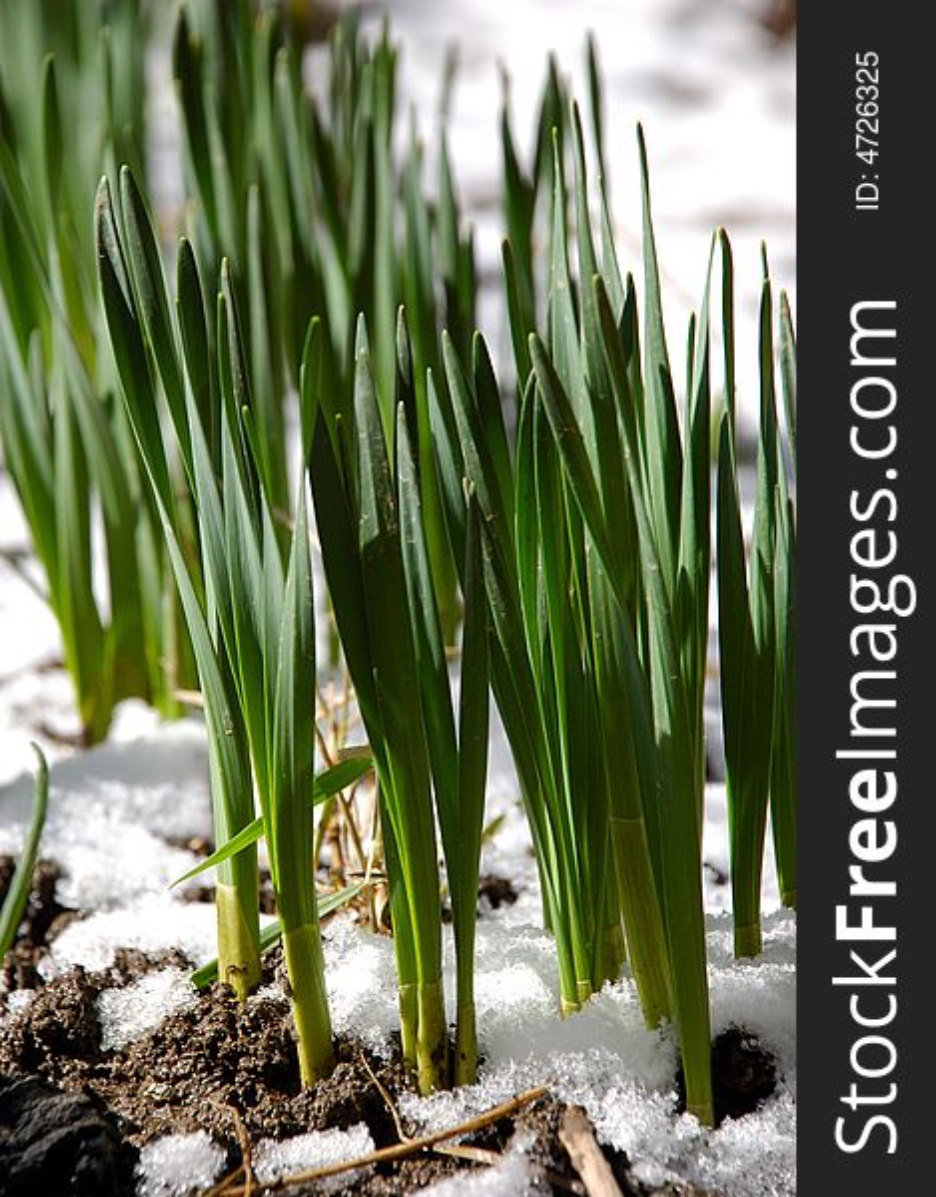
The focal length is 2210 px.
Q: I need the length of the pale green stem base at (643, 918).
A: ~4.5 cm
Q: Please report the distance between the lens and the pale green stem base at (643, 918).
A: ~47.8 cm
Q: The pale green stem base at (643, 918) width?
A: ~0.8 cm
